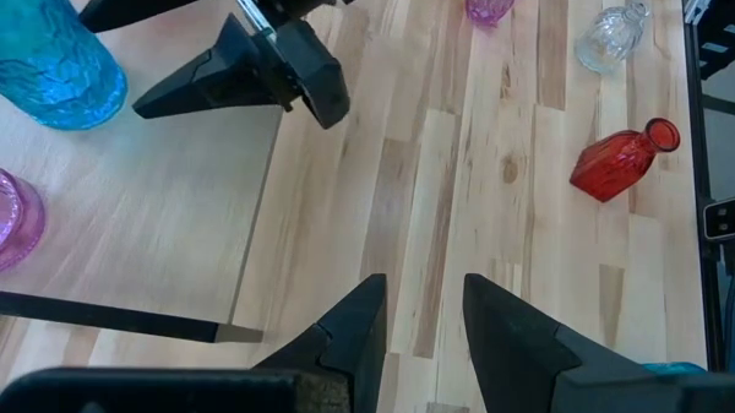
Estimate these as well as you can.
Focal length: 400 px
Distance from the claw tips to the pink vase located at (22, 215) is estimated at 252 mm.
